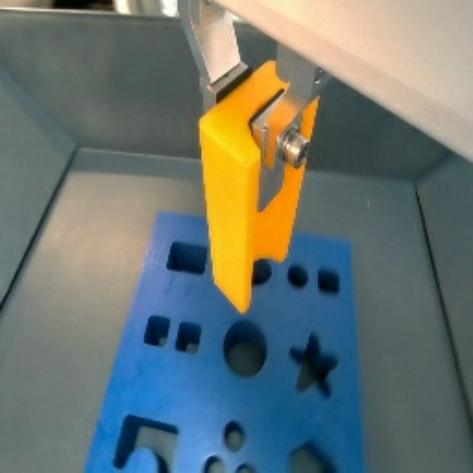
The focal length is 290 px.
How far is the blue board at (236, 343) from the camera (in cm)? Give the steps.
Real size ~ 22.9 cm
Endpoints: (121, 343), (355, 343)
Size in pixels = 355 - 121 = 234 px
Distance = focal length * real size / size in pixels = 290 * 22.9 / 234 = 28.4 cm
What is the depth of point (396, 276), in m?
0.366
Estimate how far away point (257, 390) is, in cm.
26.2
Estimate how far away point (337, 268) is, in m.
0.314
